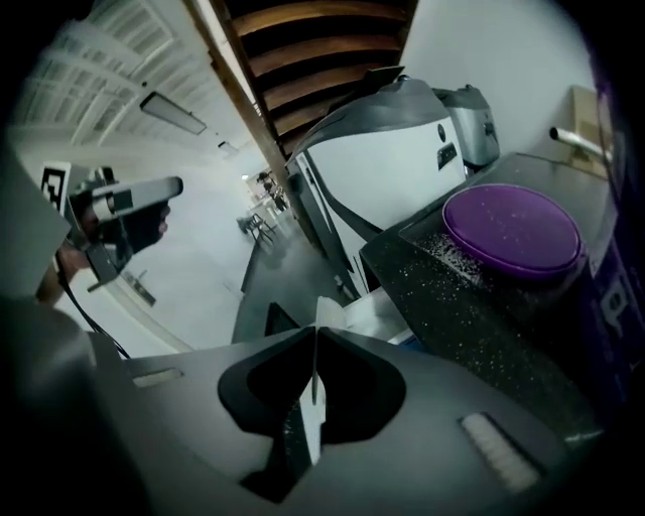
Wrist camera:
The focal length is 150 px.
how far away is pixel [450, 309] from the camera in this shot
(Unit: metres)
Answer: Estimated at 0.084m.
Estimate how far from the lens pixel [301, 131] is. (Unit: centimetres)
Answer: Maybe 120.6cm.
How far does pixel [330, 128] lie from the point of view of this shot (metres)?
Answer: Depth: 0.323m.
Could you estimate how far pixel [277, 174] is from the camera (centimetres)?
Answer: Maybe 127.1cm.
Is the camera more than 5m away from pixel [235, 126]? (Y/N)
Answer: N.
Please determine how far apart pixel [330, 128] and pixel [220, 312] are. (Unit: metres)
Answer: Somewhere around 1.856m.
